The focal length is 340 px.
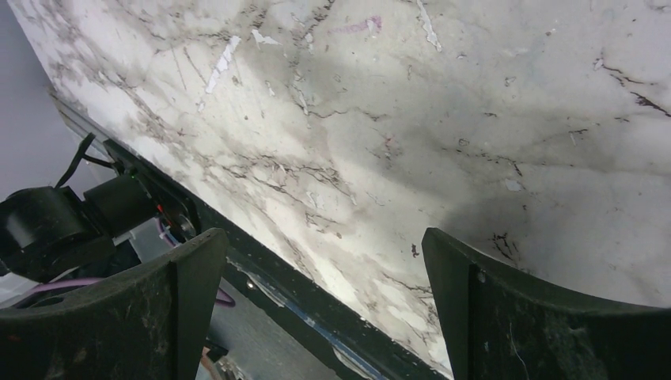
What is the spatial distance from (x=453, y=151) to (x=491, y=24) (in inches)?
1.79

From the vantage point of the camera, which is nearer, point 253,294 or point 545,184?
point 545,184

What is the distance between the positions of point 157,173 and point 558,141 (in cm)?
39.8

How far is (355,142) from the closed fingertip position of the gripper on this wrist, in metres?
0.046

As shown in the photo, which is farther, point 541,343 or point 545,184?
point 545,184

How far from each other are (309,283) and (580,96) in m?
0.227

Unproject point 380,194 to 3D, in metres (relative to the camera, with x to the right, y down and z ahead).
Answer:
(0.021, 0.001, 0.169)

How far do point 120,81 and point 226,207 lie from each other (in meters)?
0.158

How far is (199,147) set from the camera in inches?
11.02

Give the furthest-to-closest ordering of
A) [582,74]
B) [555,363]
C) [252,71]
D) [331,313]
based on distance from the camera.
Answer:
[331,313], [252,71], [582,74], [555,363]

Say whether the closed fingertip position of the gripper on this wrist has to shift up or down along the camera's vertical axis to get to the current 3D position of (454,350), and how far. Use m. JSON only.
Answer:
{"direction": "down", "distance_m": 0.034}

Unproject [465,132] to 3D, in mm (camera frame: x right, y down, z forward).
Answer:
(46, -22, 124)

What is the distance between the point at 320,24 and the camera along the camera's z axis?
141 millimetres

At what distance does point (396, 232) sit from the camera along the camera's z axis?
0.576 ft

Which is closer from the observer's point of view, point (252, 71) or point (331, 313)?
point (252, 71)

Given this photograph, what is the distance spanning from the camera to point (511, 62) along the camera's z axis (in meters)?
0.102

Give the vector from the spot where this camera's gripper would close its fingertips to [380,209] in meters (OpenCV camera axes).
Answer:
(0.028, -0.010, 0.025)

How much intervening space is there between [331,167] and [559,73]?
11.1 cm

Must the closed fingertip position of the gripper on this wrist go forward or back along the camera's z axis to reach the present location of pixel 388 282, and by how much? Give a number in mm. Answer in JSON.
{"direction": "forward", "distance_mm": 54}

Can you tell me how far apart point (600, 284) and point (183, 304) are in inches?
5.58

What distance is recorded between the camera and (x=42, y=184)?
583mm

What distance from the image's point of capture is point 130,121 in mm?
358

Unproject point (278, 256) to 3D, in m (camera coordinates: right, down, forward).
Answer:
(-0.050, 0.054, 0.289)

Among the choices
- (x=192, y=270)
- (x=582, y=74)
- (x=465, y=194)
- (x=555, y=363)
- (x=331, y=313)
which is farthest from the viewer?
(x=331, y=313)

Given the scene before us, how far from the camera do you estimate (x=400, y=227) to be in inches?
6.75

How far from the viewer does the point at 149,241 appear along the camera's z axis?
630 mm

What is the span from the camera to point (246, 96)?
200 millimetres
